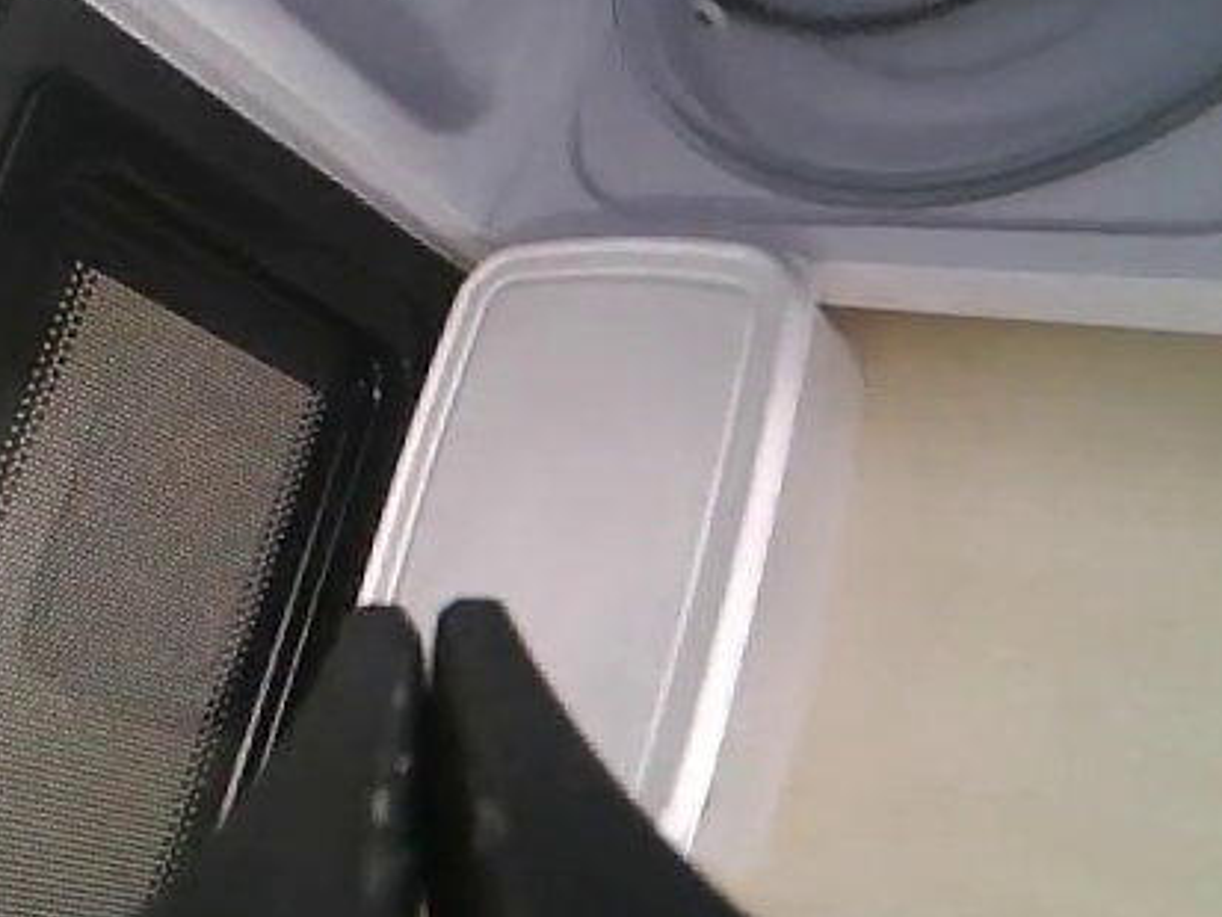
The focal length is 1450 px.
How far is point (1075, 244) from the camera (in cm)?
39.2
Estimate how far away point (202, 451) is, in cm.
47.0
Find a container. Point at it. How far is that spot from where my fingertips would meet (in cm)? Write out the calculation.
Where the fingertips would meet: at (425, 704), depth: about 12.0 cm
Container: at (602, 498), depth: about 44.1 cm
Forward = object depth - fingertip depth = 44.1 - 12.0 = 32.1 cm
Right of the fingertips: about 5.2 cm
Down from the fingertips: about 2.3 cm
Straight-line distance = sqrt(forward^2 + right^2 + down^2) = sqrt(32.1^2 + 5.2^2 + 2.3^2) = 32.6 cm
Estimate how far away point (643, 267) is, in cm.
46.8
